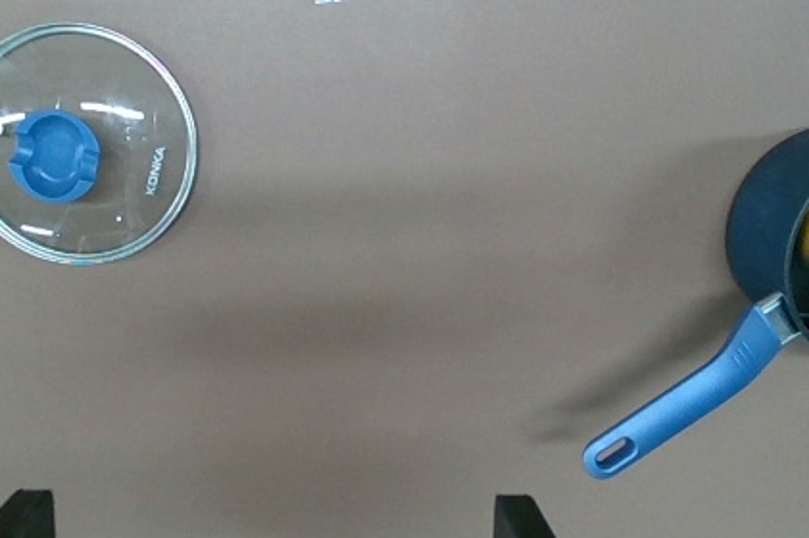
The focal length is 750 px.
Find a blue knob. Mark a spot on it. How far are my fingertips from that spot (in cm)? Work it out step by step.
Where the fingertips would meet: pixel (278, 508), depth ≈ 16.4 cm
Blue knob: pixel (56, 160), depth ≈ 49.1 cm
Ahead = object depth − fingertip depth = 49.1 − 16.4 = 32.7 cm
Right of the fingertips ≈ -16.7 cm
Down from the fingertips ≈ -10.6 cm
Straight-line distance = √(ahead² + right² + down²) = √(32.7² + (-16.7)² + (-10.6)²) = 38.2 cm
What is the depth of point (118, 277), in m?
0.56
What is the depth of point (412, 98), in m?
0.54
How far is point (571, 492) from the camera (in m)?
0.61
